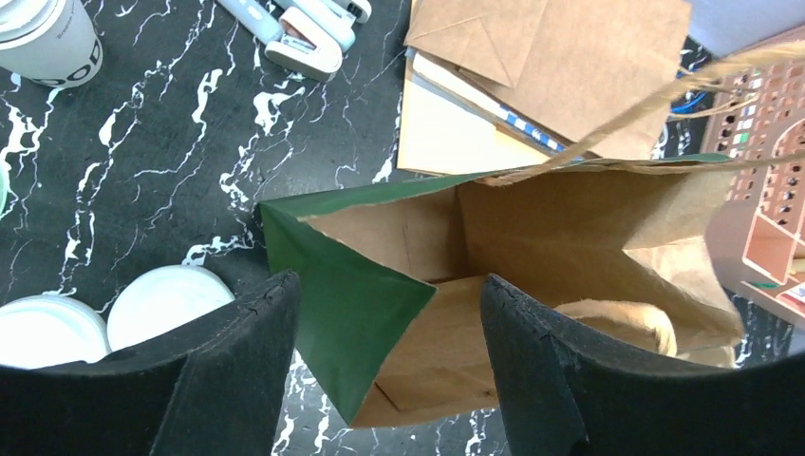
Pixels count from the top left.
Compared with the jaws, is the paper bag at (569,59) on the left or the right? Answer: Right.
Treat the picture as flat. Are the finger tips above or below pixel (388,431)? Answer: Above.
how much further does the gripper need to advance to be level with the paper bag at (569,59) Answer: About 14 inches.
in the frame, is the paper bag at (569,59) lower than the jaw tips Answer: No.
